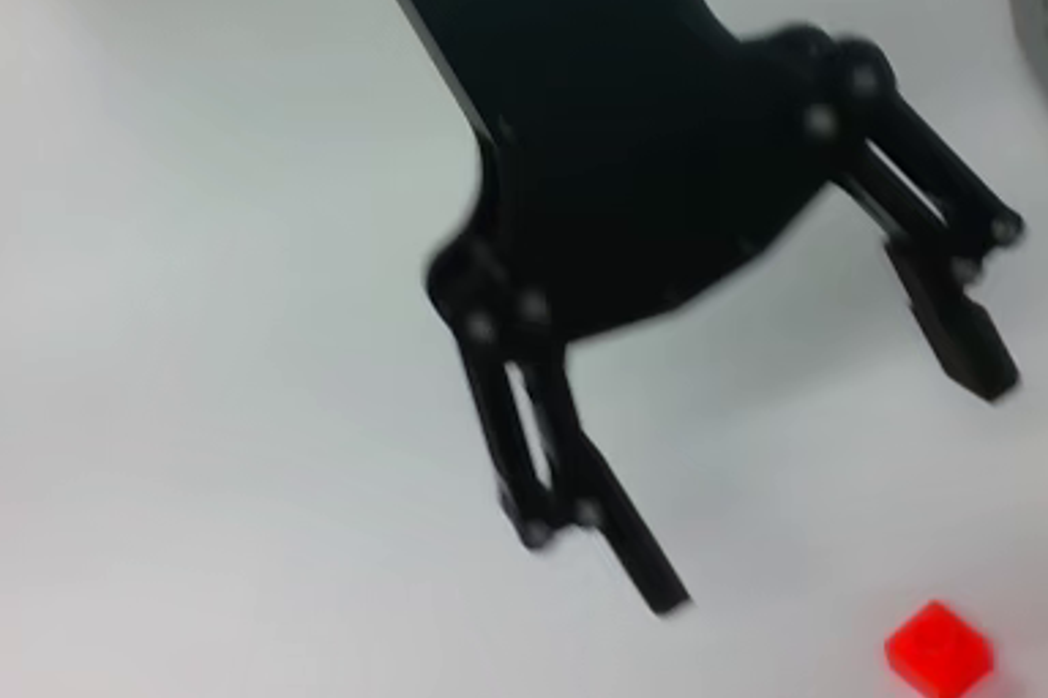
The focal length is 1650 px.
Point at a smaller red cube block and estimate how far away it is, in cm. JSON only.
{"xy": [940, 655], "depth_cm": 34.8}
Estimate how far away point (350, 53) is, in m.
0.600
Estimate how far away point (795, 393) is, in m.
0.423
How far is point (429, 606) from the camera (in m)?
0.409
